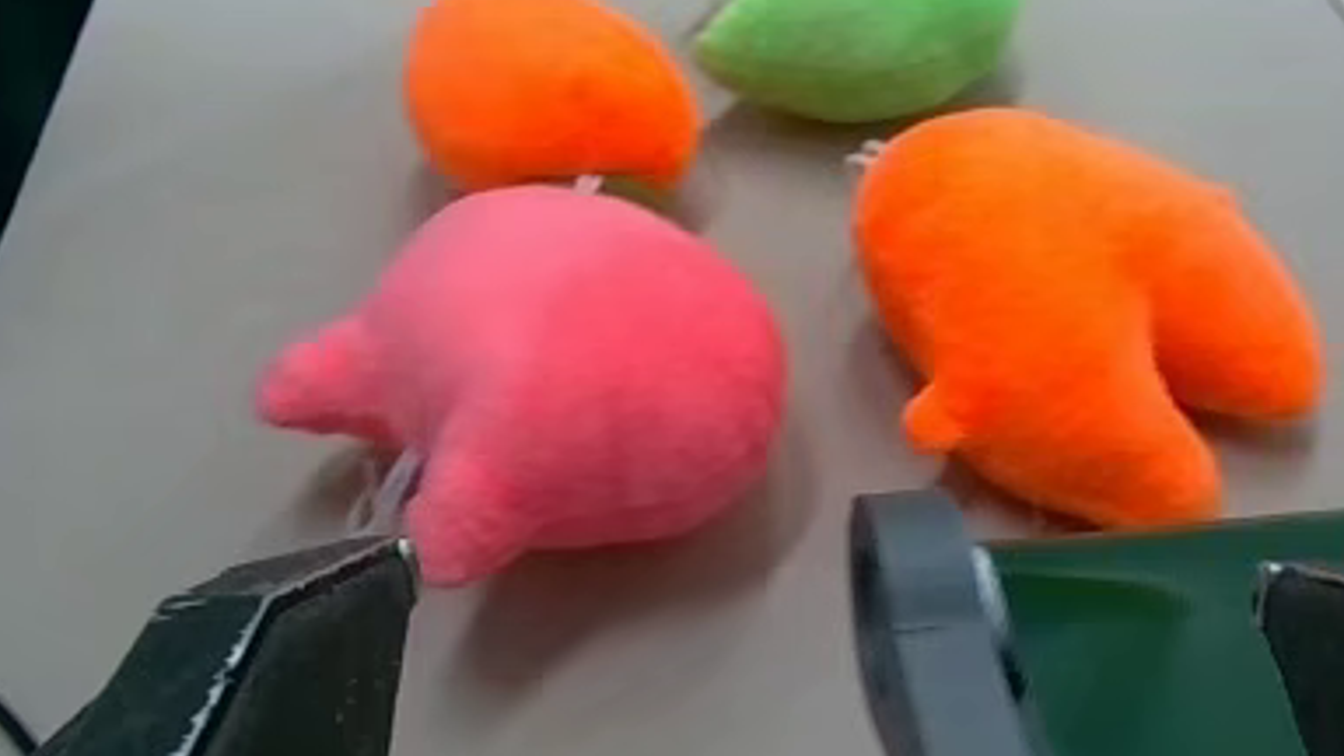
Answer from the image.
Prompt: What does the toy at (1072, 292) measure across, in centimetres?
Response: Probably around 10.5 centimeters.

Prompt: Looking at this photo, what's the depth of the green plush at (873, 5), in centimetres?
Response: 35.9 centimeters or so.

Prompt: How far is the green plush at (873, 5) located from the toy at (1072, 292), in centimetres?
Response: About 12.1 centimeters, straight-line.

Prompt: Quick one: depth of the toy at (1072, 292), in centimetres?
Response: It's about 28.2 centimeters away.

